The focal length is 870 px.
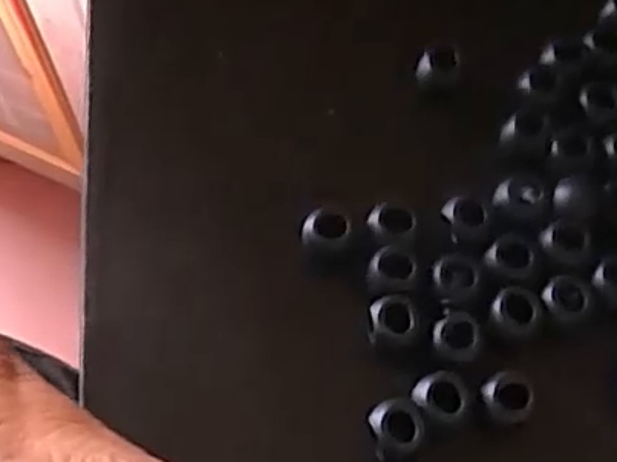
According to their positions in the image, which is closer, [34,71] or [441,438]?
[441,438]

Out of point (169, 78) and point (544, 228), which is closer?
point (544, 228)

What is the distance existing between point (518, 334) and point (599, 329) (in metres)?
0.022

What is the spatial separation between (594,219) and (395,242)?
56 mm

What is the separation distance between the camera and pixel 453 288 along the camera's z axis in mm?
226

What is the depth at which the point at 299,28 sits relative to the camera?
54.5 cm

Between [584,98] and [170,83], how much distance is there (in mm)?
410

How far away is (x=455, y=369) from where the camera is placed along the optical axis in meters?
0.216

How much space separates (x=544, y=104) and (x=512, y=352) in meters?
0.076

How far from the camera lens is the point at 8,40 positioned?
2.328ft

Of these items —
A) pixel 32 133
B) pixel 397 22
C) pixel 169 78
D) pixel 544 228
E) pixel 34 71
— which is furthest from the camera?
pixel 32 133

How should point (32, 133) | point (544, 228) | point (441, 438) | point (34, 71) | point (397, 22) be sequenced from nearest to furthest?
point (441, 438) → point (544, 228) → point (397, 22) → point (34, 71) → point (32, 133)

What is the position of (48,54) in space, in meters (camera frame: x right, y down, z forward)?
(-0.209, -0.142, 0.702)

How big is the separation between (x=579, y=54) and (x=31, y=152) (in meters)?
0.746

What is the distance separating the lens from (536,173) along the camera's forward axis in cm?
24.1

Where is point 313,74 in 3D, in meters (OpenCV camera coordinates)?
(0.003, -0.105, 0.579)

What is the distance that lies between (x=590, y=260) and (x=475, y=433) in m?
0.057

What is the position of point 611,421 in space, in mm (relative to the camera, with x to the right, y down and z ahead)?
(76, 48, 217)

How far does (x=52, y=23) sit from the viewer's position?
0.653 m

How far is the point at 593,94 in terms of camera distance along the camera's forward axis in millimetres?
251

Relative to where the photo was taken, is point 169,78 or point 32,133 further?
point 32,133

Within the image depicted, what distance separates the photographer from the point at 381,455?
0.212 m

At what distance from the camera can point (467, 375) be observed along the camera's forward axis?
216mm
